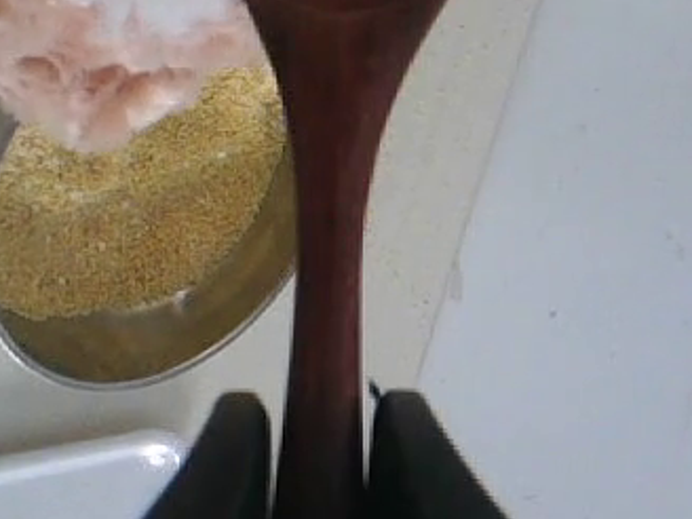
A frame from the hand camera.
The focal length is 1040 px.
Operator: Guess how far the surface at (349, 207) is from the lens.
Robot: 11.5 cm
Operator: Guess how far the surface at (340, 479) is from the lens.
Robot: 10.3 cm
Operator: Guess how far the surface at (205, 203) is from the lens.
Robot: 37.7 cm
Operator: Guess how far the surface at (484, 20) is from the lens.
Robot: 50.3 cm
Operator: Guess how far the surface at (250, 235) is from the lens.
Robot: 39.1 cm
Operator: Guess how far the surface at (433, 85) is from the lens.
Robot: 49.7 cm
